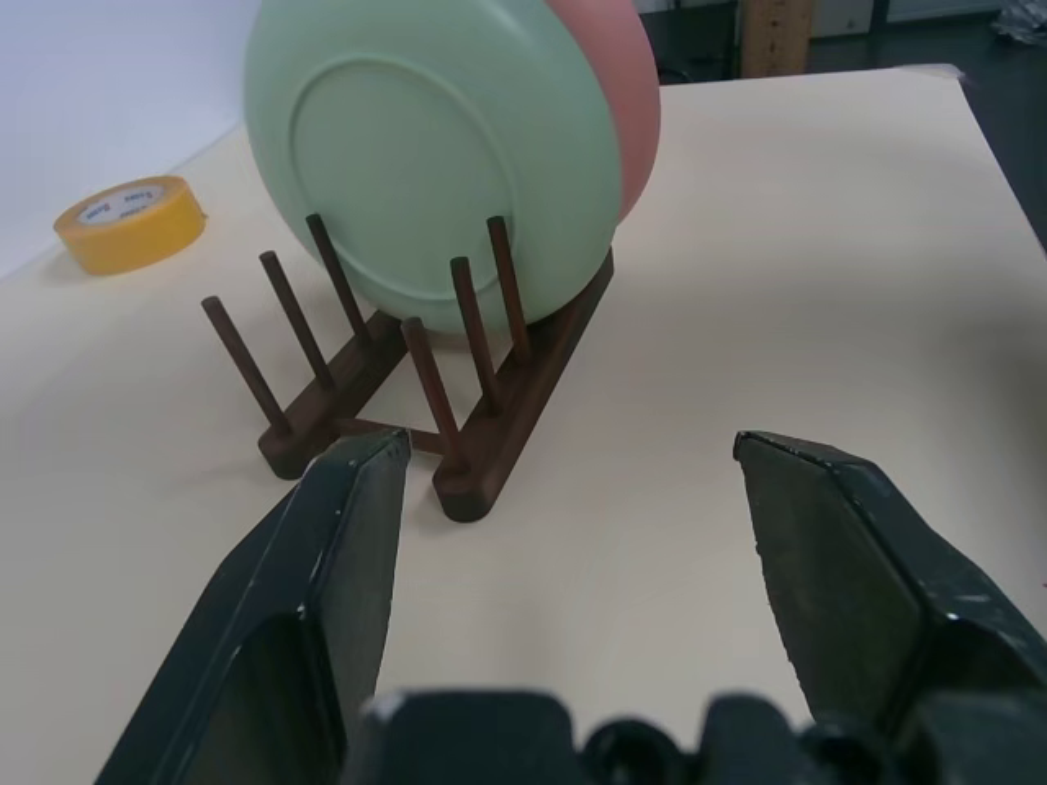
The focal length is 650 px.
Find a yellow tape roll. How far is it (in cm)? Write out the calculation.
Location: (133, 221)
Edges: (70, 250), (197, 199)
Size in the image = √((197 - 70)² + (250 - 199)²) = 137 px
True size ≈ 9.8 cm
Distance from the camera = focal length × true size / size in the image = 650 × 9.8 / 137 = 46.5 cm
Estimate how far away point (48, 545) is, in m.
0.28
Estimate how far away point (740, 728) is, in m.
0.06
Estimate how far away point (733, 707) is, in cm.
5.7
